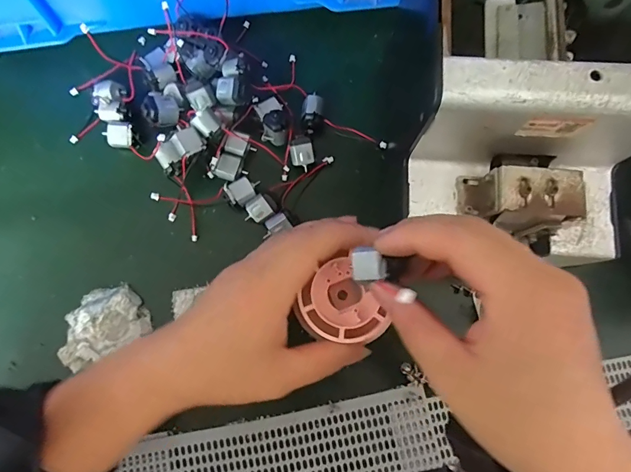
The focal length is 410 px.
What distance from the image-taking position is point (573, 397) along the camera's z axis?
14.1 cm

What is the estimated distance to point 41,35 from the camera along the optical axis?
315 mm

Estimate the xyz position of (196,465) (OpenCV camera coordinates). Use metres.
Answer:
(-0.083, 0.160, 0.284)

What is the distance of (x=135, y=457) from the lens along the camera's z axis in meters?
0.28

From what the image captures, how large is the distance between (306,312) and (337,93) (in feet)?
0.65

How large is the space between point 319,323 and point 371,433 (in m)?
0.12

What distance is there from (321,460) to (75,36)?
360 mm

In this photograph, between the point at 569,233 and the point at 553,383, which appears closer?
the point at 553,383

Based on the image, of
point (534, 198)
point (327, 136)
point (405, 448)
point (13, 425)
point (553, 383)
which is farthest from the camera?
point (327, 136)

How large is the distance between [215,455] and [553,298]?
247mm

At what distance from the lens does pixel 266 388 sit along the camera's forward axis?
211mm

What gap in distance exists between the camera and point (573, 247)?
0.23 m

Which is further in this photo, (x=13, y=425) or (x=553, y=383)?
(x=13, y=425)

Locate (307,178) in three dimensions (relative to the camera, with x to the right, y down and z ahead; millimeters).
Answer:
(-6, -45, 322)

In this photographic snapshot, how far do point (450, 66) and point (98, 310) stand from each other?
0.926ft

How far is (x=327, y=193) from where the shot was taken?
32.3 centimetres

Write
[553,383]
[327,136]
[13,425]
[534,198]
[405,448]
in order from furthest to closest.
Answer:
[327,136]
[405,448]
[534,198]
[13,425]
[553,383]

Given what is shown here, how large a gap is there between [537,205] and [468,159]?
47 mm

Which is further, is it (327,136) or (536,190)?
(327,136)

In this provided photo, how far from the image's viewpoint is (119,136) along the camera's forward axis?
31.4cm

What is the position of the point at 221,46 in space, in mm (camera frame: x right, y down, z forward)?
(-69, -140, 301)

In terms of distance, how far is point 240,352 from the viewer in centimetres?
20.3

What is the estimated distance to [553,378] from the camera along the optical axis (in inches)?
5.54
